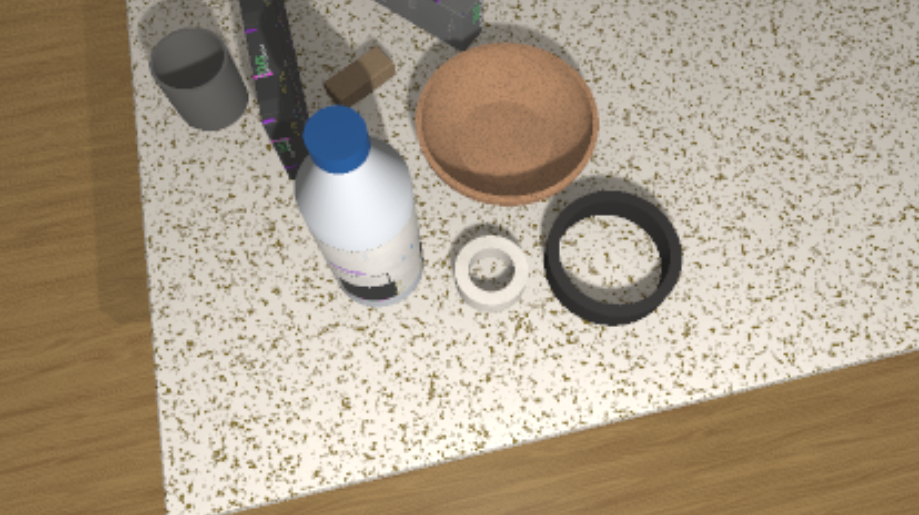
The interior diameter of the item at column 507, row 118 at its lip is 12 centimeters.
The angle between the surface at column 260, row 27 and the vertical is 90°.
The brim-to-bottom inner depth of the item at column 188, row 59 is 5 centimeters.
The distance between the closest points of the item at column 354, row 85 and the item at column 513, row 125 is 4 centimeters.
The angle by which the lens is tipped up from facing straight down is 21°.
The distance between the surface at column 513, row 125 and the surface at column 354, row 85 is 13 centimeters.
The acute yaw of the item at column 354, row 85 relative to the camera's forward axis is 50°.
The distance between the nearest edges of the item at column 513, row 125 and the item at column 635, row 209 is 1 centimeter.
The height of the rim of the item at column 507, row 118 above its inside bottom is 3 centimeters.
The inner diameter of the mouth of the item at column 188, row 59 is 5 centimeters.
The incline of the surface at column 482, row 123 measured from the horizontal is 0°.
